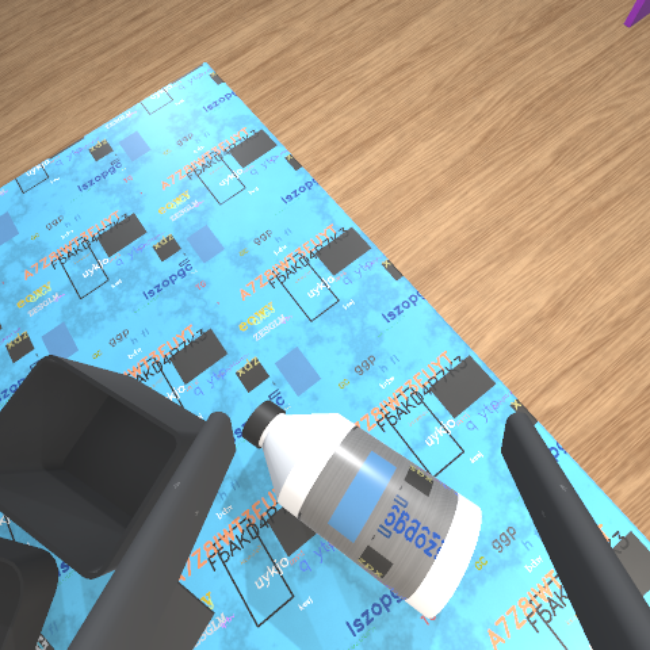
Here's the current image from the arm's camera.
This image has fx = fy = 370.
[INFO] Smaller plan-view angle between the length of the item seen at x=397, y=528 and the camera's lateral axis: 34 degrees
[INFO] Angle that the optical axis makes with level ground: 69 degrees
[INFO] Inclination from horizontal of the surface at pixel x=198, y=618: 0 degrees
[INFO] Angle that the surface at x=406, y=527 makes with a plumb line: 84 degrees
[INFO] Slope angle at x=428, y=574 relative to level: 16 degrees
